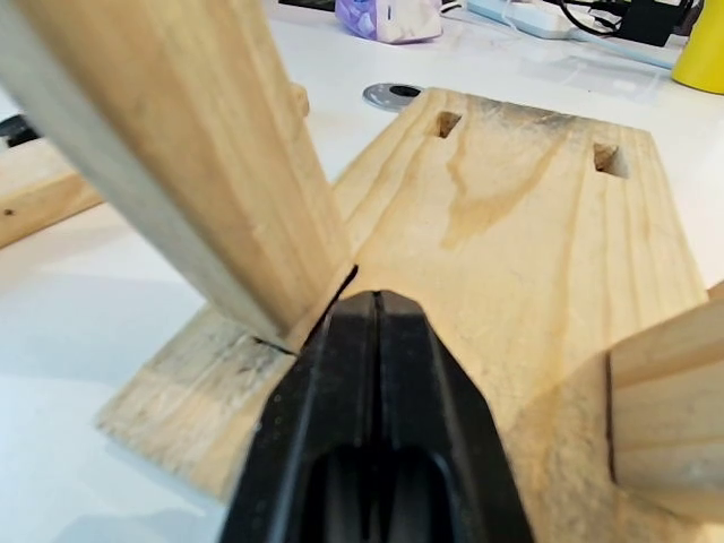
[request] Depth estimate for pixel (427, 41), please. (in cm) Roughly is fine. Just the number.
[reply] 43
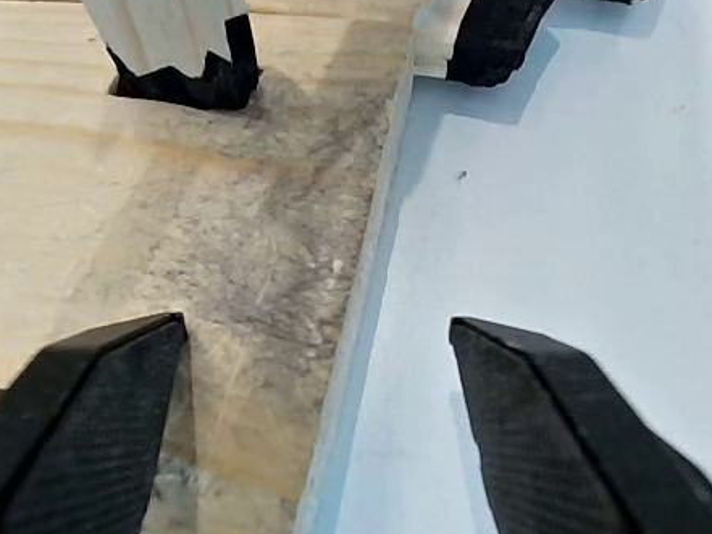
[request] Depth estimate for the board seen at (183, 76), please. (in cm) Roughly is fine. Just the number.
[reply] 13
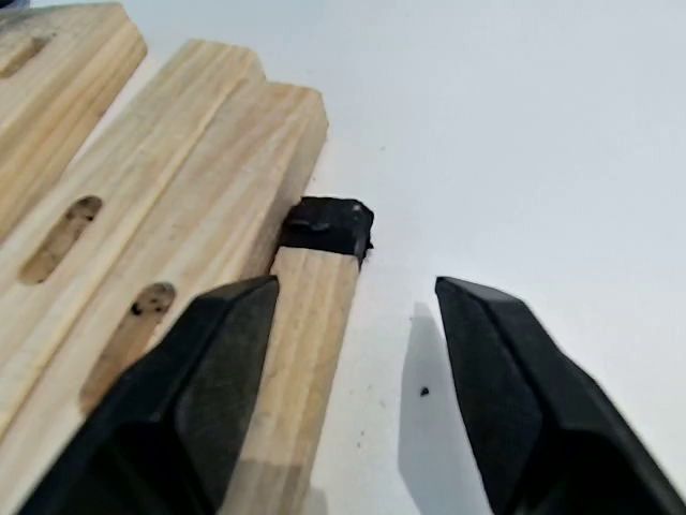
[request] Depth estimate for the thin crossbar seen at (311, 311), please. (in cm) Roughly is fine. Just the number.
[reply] 10
